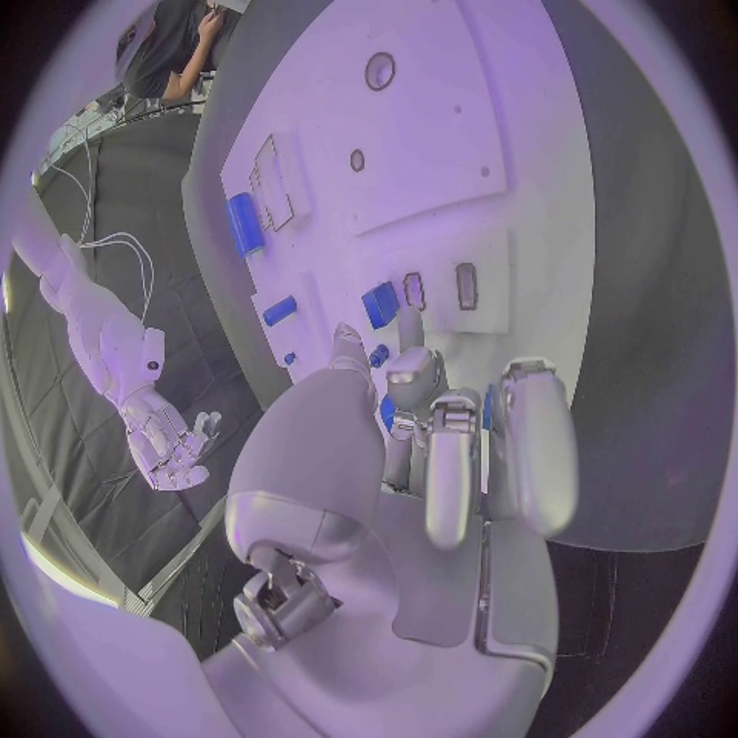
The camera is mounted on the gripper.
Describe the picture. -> A robot hand reaches over a pale table holding blue pieces and boards with cut-outs, while another robot arm hangs at the left and a person is partly visible at the top left.
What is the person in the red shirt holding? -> The person's shirt is dark, not red.
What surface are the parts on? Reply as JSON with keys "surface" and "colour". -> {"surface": "table", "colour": "white with a purple tint"}
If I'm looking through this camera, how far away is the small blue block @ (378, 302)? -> About 137 millimetres
